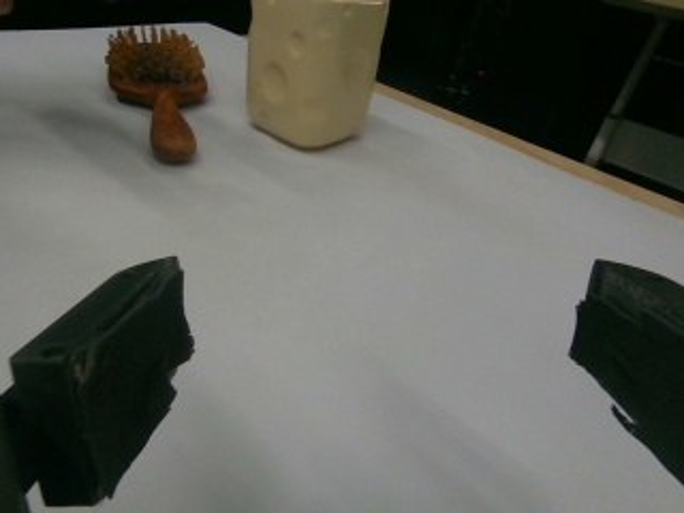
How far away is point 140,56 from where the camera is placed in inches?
15.72

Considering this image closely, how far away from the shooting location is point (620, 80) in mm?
1490

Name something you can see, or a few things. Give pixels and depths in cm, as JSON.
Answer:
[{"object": "cup", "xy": [313, 69], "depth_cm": 32.6}, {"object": "brush", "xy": [157, 65], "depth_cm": 39.9}]

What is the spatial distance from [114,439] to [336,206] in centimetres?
25.0

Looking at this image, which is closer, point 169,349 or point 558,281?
point 169,349

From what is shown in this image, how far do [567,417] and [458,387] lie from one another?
0.047 metres

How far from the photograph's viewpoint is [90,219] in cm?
25.4

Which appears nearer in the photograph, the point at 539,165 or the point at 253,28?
the point at 253,28

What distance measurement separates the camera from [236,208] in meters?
0.287

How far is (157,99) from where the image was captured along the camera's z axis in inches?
14.51

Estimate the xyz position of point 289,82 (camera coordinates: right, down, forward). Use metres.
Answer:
(-0.038, -0.127, 0.338)

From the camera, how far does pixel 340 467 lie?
0.535ft

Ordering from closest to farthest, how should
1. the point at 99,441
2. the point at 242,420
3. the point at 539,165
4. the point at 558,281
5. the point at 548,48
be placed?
the point at 99,441 → the point at 242,420 → the point at 558,281 → the point at 539,165 → the point at 548,48

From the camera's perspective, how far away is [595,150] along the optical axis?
1.592m

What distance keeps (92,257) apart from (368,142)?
250 mm

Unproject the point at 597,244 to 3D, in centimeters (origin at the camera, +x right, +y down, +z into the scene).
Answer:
(17.6, -0.8, 32.2)

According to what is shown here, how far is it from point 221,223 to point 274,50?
0.147m

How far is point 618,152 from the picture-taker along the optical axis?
1.571 m
